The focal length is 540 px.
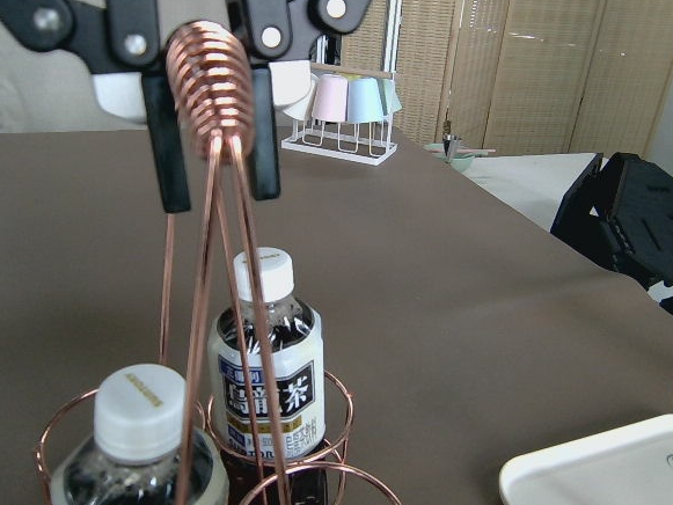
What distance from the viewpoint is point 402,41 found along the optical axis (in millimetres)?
1778

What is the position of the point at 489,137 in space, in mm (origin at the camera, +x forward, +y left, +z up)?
(2231, -637, 481)

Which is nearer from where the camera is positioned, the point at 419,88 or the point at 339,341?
the point at 339,341

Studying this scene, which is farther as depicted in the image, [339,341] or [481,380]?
[339,341]

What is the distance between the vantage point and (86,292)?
62.0 cm

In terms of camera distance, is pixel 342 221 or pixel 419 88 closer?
pixel 342 221

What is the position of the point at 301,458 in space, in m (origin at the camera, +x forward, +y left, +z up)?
(0.291, 0.019, -0.111)

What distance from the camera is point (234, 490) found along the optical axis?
1.003ft

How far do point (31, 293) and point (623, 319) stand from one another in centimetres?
68.7

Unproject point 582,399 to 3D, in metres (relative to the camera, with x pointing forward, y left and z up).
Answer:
(0.510, -0.232, -0.138)

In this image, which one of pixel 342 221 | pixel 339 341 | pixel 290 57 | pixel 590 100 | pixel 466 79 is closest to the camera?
pixel 290 57

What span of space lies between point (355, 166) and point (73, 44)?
3.199 ft

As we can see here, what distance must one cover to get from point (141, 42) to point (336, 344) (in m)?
0.46

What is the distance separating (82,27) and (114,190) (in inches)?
33.18

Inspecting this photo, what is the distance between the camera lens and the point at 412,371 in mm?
532

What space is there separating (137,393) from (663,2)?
256.8 centimetres

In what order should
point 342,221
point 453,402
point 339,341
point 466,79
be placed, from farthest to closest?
point 466,79
point 342,221
point 339,341
point 453,402

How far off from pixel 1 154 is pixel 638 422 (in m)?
1.13

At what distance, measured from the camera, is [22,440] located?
427 mm

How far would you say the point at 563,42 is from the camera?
2105mm

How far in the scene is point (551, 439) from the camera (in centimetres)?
46.3

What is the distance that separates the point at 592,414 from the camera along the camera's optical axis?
19.43 inches

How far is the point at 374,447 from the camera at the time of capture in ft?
1.45
